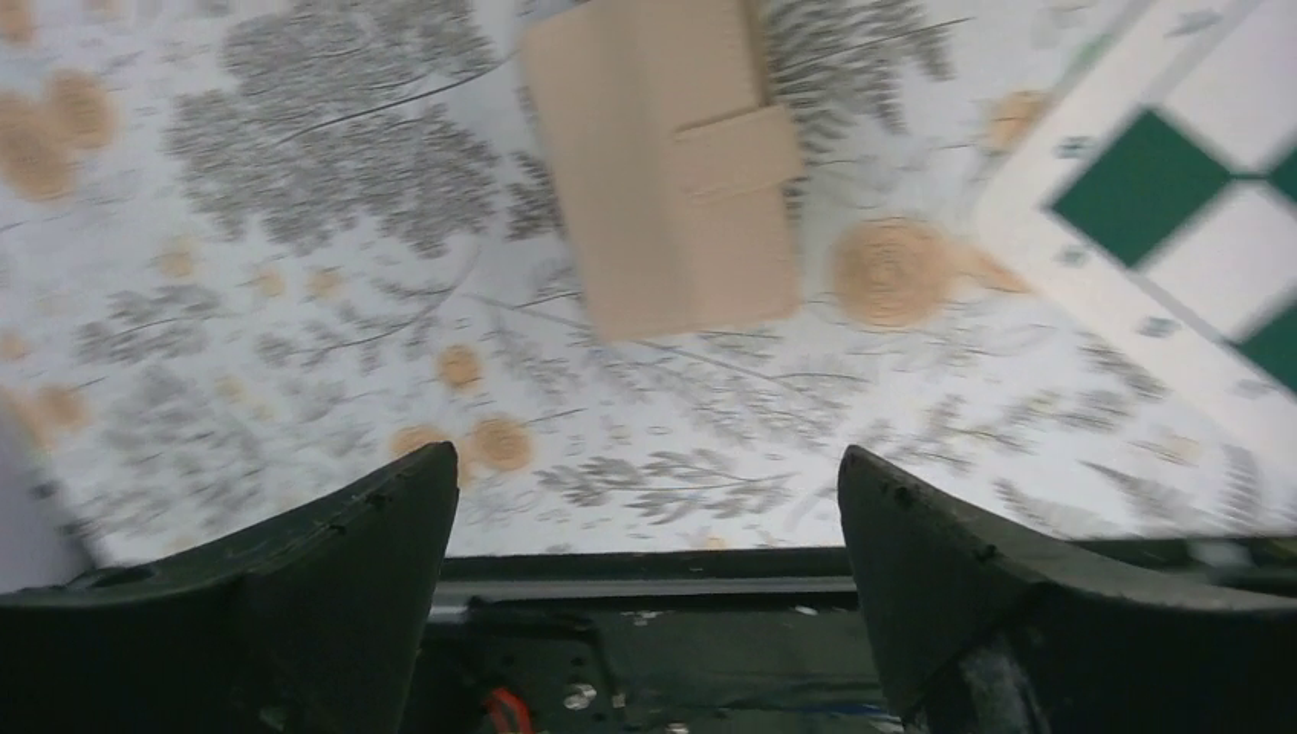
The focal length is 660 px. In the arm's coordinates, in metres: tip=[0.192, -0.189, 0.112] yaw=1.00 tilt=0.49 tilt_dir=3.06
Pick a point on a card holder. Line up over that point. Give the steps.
Card holder: at (667, 153)
Where the gripper would land: (707, 322)
Offset right in the image ≈ -0.014 m
Offset up in the image ≈ 0.057 m
Image right, in the arm's axes = (cos(yaw), sin(yaw)) = (cos(1.00), sin(1.00)) = (0.540, 0.841)
Image up, in the arm's axes = (-sin(yaw), cos(yaw)) = (-0.841, 0.540)
Move = offset right × image right + offset up × image up = -0.014 × (0.540, 0.841) + 0.057 × (-0.841, 0.540) = (-0.055, 0.019) m
Goal = tip + move = (0.192, -0.189) + (-0.055, 0.019) = (0.137, -0.170) m
Distance to move = √((-0.055)² + 0.019²) = 0.058 m
Already lined up (within 0.02 m)? 0.058 ≥ 0.02, so no
